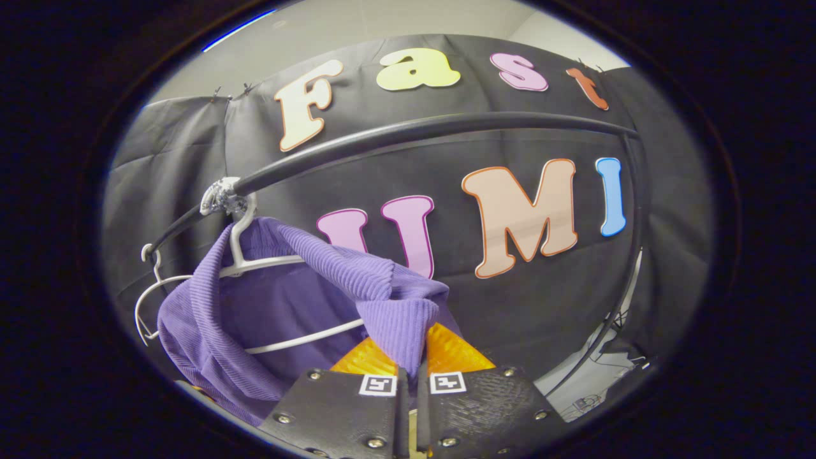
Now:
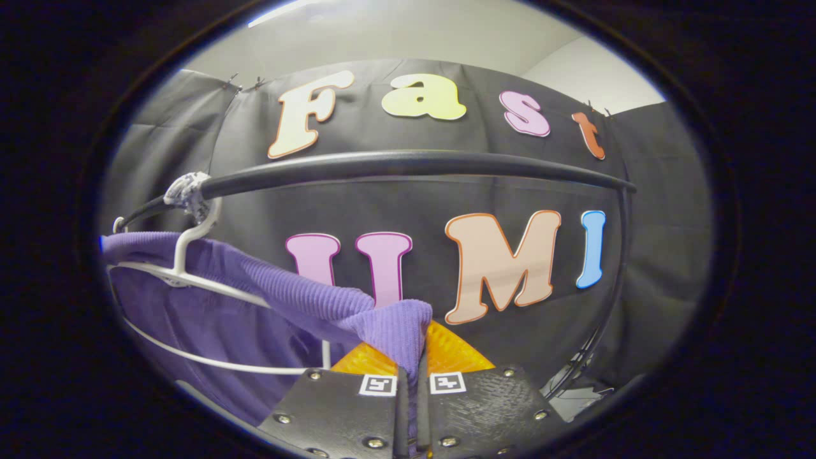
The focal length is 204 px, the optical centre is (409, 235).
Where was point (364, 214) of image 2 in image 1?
[384, 184]
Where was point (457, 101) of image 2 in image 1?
[449, 68]
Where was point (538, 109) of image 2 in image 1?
[531, 67]
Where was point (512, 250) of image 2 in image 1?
[531, 199]
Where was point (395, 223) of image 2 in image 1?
[414, 187]
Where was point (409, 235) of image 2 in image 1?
[429, 196]
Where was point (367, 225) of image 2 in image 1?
[388, 193]
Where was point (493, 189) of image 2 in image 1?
[502, 143]
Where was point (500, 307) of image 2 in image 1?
[527, 258]
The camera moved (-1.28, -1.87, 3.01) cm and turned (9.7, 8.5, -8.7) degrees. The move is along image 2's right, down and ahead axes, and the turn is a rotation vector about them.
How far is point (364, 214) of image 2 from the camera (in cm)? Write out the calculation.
In image 1: (384, 184)
Lens distortion: too large to triangulate
Depth by eye ~ 45.0 cm
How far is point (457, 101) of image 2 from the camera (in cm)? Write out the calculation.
In image 1: (449, 68)
Lens distortion: too large to triangulate
Depth by eye ~ 47.2 cm
